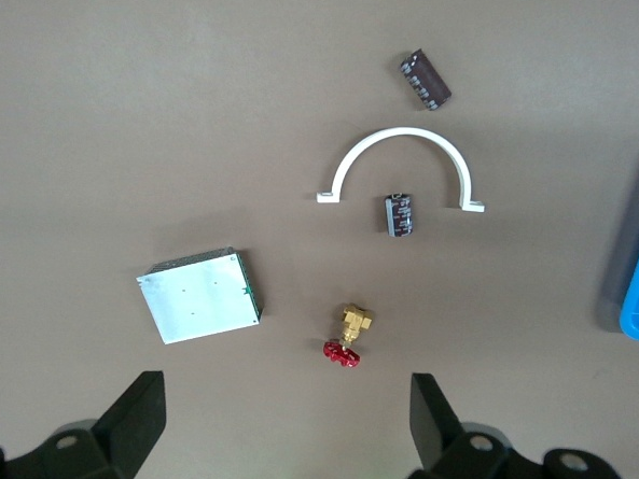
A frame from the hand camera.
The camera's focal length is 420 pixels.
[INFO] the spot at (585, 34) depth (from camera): 46.1 centimetres
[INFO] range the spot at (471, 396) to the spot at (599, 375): 18.3 centimetres
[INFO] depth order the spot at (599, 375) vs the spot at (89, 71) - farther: The spot at (599, 375)
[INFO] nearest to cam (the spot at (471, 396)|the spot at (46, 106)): The spot at (46, 106)
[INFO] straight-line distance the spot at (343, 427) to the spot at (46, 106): 58.5 centimetres
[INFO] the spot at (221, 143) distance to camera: 49.6 centimetres
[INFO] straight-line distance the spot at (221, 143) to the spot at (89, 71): 16.7 centimetres
